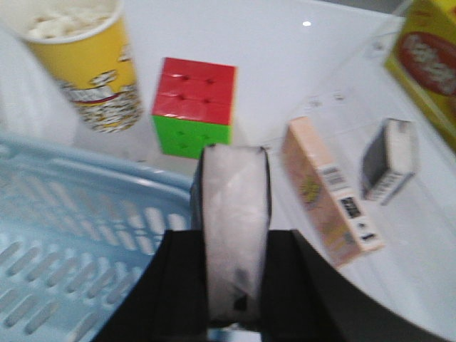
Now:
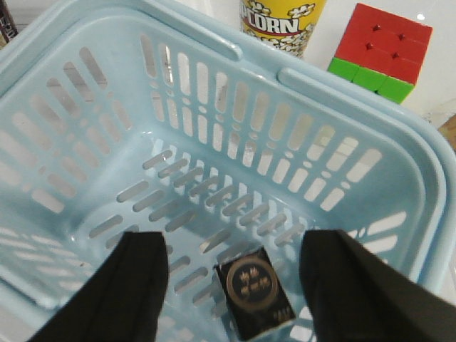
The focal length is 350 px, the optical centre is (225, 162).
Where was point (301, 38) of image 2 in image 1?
[123, 98]
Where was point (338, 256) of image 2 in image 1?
on the gripper
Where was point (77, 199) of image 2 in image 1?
out of view
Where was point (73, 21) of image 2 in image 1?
out of view
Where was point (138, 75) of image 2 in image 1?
out of view
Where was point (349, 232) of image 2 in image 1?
hidden
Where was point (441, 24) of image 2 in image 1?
[265, 53]
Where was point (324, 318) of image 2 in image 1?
on the gripper
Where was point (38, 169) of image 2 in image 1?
out of view
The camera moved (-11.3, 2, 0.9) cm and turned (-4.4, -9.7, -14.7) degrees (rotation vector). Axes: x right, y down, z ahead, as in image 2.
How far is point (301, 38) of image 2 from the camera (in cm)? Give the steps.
In image 1: (123, 98)
Lens distortion: small
Without the rotation = (123, 98) rotated by (4.4, 9.7, 14.7) degrees = (205, 56)
Parallax in x = 205 - 301 = -96 px
Pixels from centre = 205 - 225 = -20 px
Depth = (focal length · move right - pixels from centre · move ahead) / parallax = (350 · (-11.3) - (-20) · 0.9) / (-96) = (-3955 - (-18)) / (-96) = -3937 / (-96) = 41.0 cm
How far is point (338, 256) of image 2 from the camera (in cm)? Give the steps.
In image 1: it moves with the camera, so can't triangulate
Depth by eye ≈ 9.8 cm
